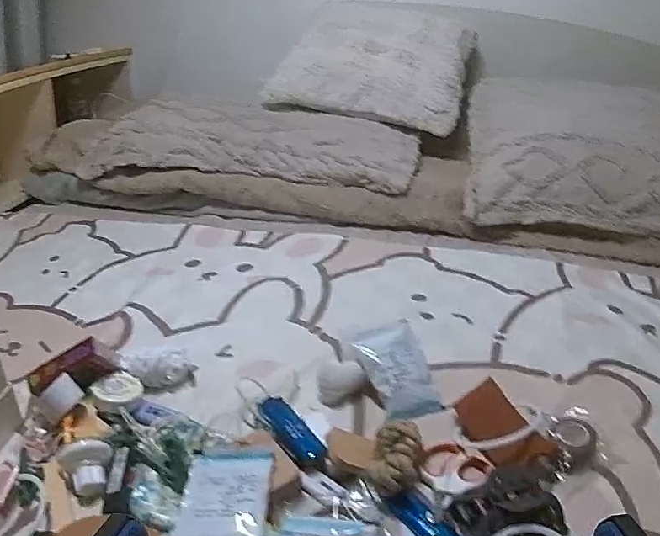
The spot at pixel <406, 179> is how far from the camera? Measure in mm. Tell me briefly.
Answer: 902 millimeters or so.
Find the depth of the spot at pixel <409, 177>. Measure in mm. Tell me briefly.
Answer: Estimated at 910 millimeters.
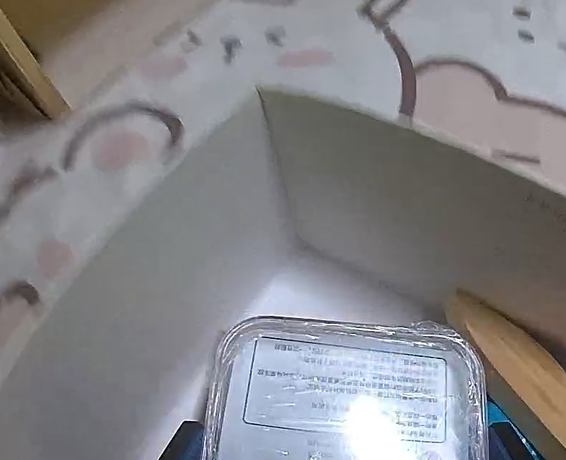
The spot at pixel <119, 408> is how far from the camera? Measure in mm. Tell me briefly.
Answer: 179 millimeters or so.
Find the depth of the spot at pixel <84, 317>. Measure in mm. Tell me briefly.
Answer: Estimated at 147 millimeters.
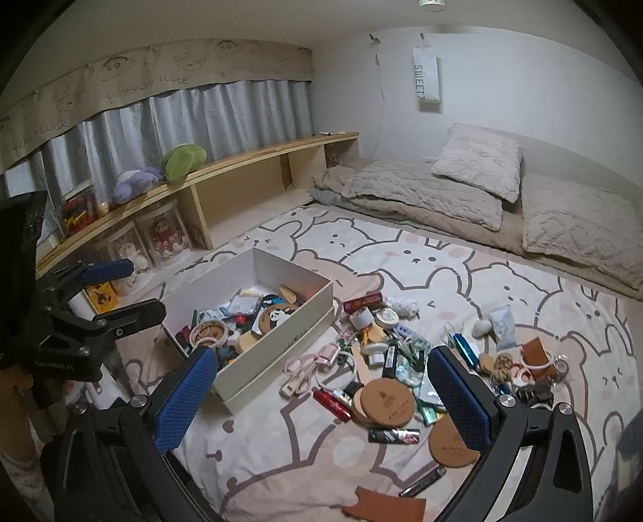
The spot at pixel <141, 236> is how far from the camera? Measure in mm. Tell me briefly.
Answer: 687 millimeters or so.
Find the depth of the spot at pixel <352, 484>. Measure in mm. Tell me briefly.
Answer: Estimated at 264 millimeters.
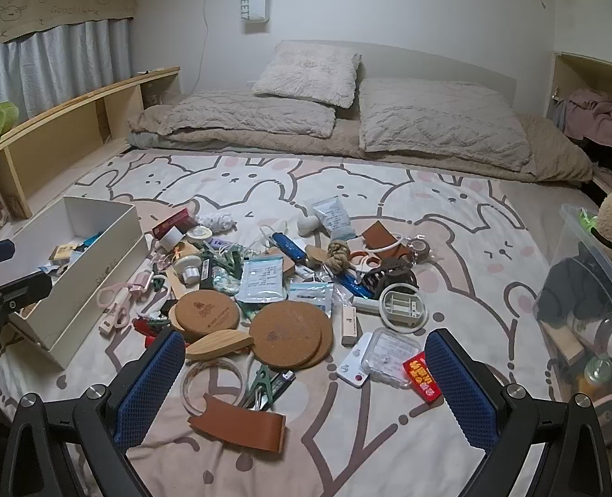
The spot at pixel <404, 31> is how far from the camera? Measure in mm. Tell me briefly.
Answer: 940 millimeters or so.
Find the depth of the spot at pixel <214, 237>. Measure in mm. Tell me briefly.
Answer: Estimated at 571 millimeters.
